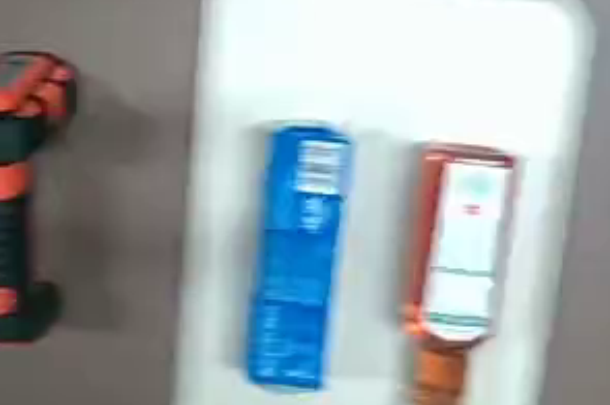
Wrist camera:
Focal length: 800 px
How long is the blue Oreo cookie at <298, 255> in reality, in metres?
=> It's 0.179 metres long.
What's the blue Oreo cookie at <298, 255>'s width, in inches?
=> Somewhere near 2.1 inches.
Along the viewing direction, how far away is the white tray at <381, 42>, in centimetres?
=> I'd estimate 55.9 centimetres.
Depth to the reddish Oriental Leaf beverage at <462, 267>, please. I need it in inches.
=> Roughly 20.6 inches from the viewpoint.
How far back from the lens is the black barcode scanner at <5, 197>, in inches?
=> The black barcode scanner at <5, 197> sits about 19.7 inches away.
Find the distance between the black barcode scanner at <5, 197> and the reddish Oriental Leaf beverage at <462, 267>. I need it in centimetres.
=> About 29.5 centimetres.
